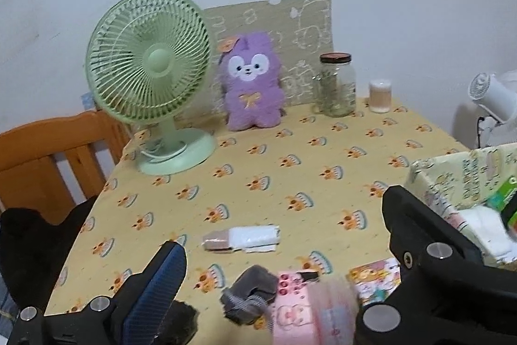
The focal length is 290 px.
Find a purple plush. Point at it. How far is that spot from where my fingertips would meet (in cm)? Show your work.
Where the fingertips would meet: at (291, 240), depth ~ 13.1 cm
Purple plush: at (250, 64), depth ~ 59.0 cm
Forward = object depth - fingertip depth = 59.0 - 13.1 = 45.9 cm
Right of the fingertips ~ -8.8 cm
Down from the fingertips ~ -25.4 cm
Distance = sqrt(forward**2 + right**2 + down**2) = sqrt(45.9**2 + (-8.8)**2 + (-25.4)**2) = 53.2 cm
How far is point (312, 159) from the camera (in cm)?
49.4
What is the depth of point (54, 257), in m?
0.57
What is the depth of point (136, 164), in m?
0.54
